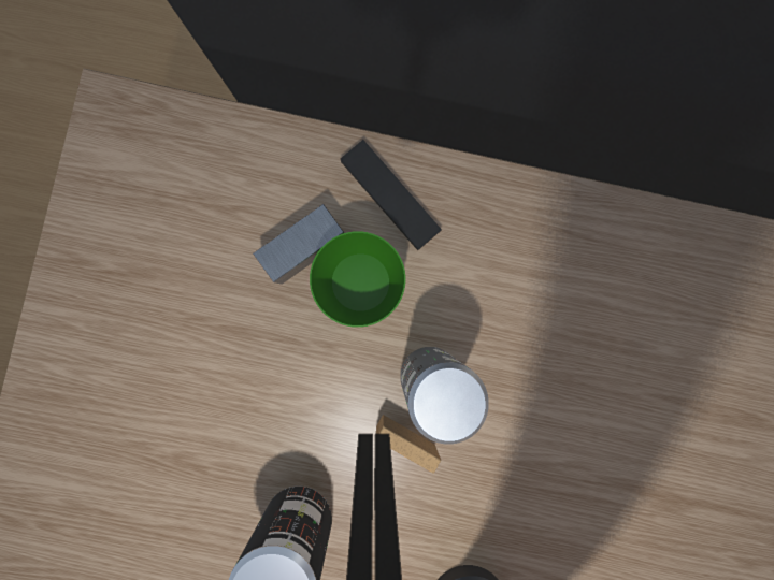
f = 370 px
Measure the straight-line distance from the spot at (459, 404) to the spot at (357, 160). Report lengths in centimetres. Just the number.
28.0
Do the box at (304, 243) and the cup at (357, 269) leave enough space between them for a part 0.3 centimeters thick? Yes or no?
Yes
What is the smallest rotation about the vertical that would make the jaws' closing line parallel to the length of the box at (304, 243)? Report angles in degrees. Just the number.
37
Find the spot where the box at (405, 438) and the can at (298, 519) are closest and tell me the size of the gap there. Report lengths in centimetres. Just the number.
9.4
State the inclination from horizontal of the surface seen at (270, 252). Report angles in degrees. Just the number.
0
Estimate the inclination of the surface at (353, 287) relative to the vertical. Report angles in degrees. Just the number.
90
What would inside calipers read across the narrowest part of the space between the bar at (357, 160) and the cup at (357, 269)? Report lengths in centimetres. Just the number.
3.5
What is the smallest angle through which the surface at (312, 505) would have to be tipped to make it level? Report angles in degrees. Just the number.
90
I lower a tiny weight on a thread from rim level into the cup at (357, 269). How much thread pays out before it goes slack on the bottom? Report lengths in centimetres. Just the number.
5.7
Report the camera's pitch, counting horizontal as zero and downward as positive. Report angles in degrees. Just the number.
88
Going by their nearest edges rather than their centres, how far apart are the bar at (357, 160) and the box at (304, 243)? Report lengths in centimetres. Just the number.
4.9
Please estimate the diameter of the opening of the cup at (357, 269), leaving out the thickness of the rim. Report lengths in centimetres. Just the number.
8.9
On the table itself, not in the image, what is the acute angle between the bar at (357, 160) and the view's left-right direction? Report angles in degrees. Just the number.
49
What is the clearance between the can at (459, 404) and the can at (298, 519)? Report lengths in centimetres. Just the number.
14.3
